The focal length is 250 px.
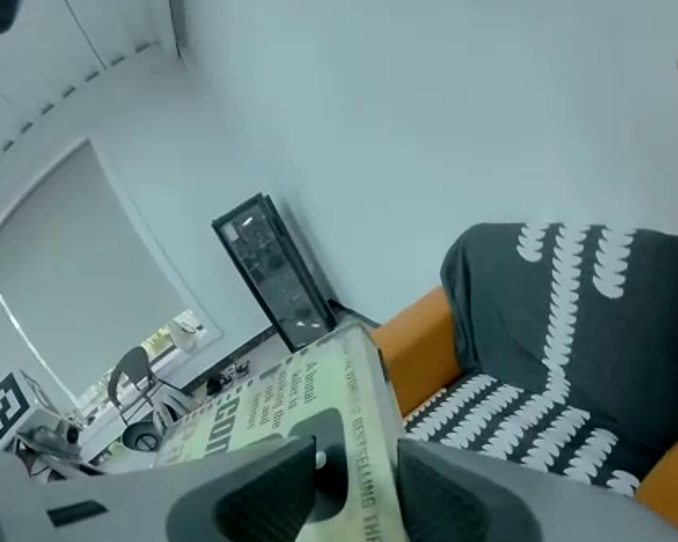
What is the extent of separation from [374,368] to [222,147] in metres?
2.376

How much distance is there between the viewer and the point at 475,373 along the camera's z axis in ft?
1.610

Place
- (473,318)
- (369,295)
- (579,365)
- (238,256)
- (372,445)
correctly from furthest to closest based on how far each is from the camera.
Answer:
(238,256), (369,295), (473,318), (579,365), (372,445)

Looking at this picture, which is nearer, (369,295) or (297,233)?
(369,295)

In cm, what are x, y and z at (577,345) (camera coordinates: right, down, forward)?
(37.7, 10.0, 27.5)

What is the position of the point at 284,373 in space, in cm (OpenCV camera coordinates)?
(-3.7, 6.6, 15.0)

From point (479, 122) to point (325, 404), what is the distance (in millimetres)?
514

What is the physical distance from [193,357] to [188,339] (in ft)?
0.580

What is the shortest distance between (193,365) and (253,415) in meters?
2.474

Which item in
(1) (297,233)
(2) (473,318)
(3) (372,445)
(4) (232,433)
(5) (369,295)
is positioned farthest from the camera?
(1) (297,233)

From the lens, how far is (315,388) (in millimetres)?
129

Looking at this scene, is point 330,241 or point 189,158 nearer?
point 330,241

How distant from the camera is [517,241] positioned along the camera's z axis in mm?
379

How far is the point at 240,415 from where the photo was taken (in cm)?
14.2

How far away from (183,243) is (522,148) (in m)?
2.294

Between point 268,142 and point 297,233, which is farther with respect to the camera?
point 297,233

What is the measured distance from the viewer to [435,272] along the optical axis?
2.327ft

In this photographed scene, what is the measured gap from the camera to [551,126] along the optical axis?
0.282 meters

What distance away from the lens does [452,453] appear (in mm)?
70

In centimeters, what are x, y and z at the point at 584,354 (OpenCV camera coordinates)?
(38.4, 11.1, 26.3)

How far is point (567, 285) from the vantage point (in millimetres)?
291

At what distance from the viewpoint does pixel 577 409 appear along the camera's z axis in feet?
0.911

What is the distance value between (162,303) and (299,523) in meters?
2.538
